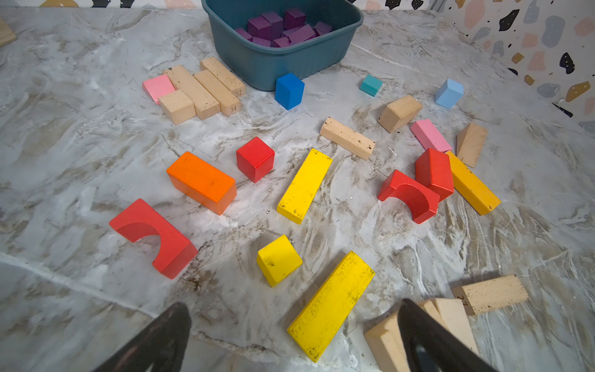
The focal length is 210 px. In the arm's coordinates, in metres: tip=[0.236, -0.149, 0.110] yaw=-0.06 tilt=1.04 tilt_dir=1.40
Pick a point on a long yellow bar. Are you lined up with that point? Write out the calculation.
Long yellow bar: pixel (476, 192)
Spot straight below the gripper: (273, 320)
Error right in the image ≈ 0.255 m
Error up in the image ≈ 0.133 m
Image right, in the arm's axes = (cos(yaw), sin(yaw)) = (cos(-0.06), sin(-0.06)) = (0.998, -0.060)
Image up, in the arm's axes = (-sin(yaw), cos(yaw)) = (0.060, 0.998)
Move = error right × image right + error up × image up = 0.255 × (0.998, -0.060) + 0.133 × (0.060, 0.998) = (0.262, 0.117) m
Target = tip + move = (0.236, -0.149) + (0.262, 0.117) = (0.498, -0.032) m
Distance to move = √(0.262² + 0.117²) = 0.287 m
Lined up (within 0.02 m)? 0.287 ≥ 0.02, so no
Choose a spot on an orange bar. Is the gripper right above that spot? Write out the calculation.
Orange bar: pixel (197, 179)
Spot straight below the gripper: (273, 320)
Error right in the image ≈ -0.077 m
Error up in the image ≈ 0.104 m
Image right, in the arm's axes = (cos(yaw), sin(yaw)) = (cos(-0.06), sin(-0.06)) = (0.998, -0.060)
Image up, in the arm's axes = (-sin(yaw), cos(yaw)) = (0.060, 0.998)
Move = error right × image right + error up × image up = -0.077 × (0.998, -0.060) + 0.104 × (0.060, 0.998) = (-0.071, 0.108) m
Target = tip + move = (0.236, -0.149) + (-0.071, 0.108) = (0.165, -0.041) m
Distance to move = √((-0.071)² + 0.108²) = 0.129 m
Lined up (within 0.02 m)? 0.129 ≥ 0.02, so no
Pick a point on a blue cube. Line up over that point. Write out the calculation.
Blue cube: pixel (290, 86)
Spot straight below the gripper: (273, 320)
Error right in the image ≈ 0.007 m
Error up in the image ≈ 0.251 m
Image right, in the arm's axes = (cos(yaw), sin(yaw)) = (cos(-0.06), sin(-0.06)) = (0.998, -0.060)
Image up, in the arm's axes = (-sin(yaw), cos(yaw)) = (0.060, 0.998)
Move = error right × image right + error up × image up = 0.007 × (0.998, -0.060) + 0.251 × (0.060, 0.998) = (0.022, 0.250) m
Target = tip + move = (0.236, -0.149) + (0.022, 0.250) = (0.258, 0.101) m
Distance to move = √(0.022² + 0.250²) = 0.251 m
Lined up before the move (within 0.02 m)? 0.251 ≥ 0.02, so no
